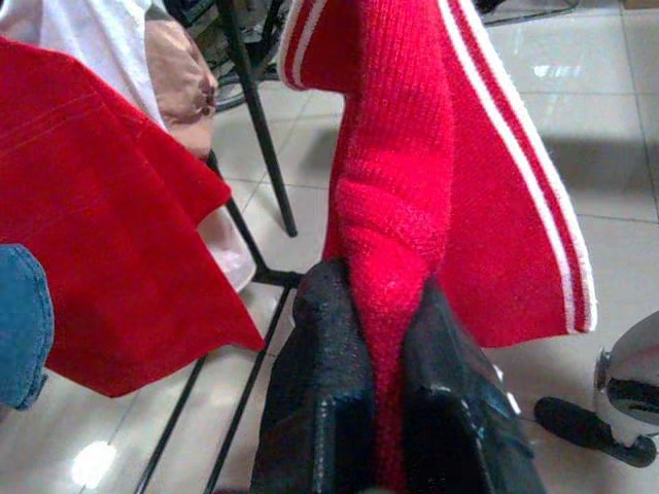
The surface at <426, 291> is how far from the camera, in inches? Approximately 2.8 in.
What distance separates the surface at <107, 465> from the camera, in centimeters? Approximately 92.0 cm.
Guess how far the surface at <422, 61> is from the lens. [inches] Approximately 3.2 in.
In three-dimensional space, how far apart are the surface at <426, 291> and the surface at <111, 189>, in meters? Approximately 0.530 m.
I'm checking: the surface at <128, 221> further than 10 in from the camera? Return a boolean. True
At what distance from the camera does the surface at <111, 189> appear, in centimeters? Approximately 50.8 cm.
